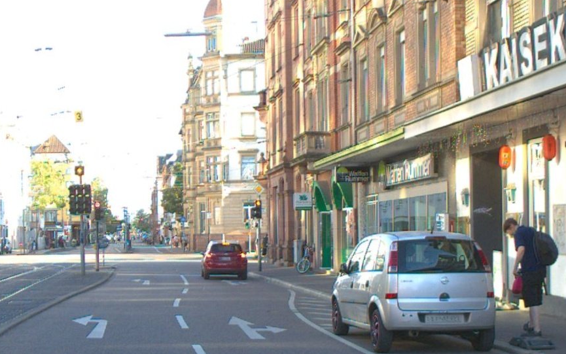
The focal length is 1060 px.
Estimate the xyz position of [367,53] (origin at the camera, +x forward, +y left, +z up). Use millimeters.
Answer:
(35698, -2770, 3867)

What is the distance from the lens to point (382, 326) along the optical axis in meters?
14.7

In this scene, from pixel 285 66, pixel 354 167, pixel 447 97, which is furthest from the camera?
pixel 285 66

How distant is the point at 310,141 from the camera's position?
136 feet

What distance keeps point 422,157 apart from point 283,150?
84.1ft

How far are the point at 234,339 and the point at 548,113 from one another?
318 inches

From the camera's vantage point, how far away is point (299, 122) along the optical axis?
50.8 meters

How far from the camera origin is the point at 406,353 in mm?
14379

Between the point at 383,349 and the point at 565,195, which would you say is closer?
the point at 383,349

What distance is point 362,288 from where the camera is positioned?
626 inches

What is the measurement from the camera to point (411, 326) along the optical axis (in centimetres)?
1465

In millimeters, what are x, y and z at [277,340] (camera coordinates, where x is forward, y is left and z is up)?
(15924, 91, -2353)

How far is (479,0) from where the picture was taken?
24.7 meters

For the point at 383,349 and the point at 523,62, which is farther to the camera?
the point at 523,62

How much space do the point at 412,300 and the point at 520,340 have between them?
1.79m

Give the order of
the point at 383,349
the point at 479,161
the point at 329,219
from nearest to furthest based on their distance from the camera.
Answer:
1. the point at 383,349
2. the point at 479,161
3. the point at 329,219

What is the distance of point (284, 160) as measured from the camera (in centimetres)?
5164

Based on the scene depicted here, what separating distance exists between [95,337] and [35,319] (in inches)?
143

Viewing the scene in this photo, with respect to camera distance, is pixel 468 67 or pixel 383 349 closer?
pixel 383 349

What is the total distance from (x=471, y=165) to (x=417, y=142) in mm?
3103

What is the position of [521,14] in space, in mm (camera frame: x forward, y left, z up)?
(22017, -4788, 3099)

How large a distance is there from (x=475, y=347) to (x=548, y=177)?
19.7 ft

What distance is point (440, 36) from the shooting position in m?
26.9
